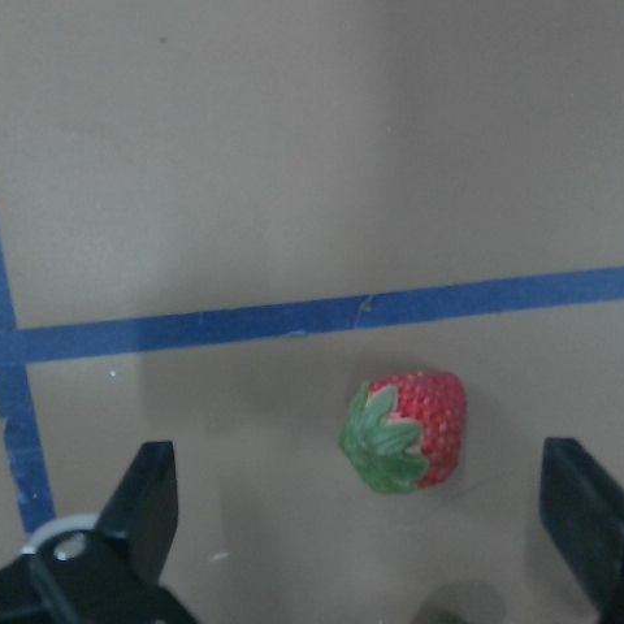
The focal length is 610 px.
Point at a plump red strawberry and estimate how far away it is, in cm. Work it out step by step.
Position in the image: (404, 421)
Edge pixels: (342, 432), (462, 432)
Apparent span = 462 - 342 = 120 px
Actual span ≈ 3.1 cm
Depth = focal length * actual span / apparent span = 610 * 3.1 / 120 = 15.8 cm
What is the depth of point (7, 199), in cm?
15.5
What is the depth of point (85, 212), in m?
0.158
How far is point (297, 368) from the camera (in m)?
0.174
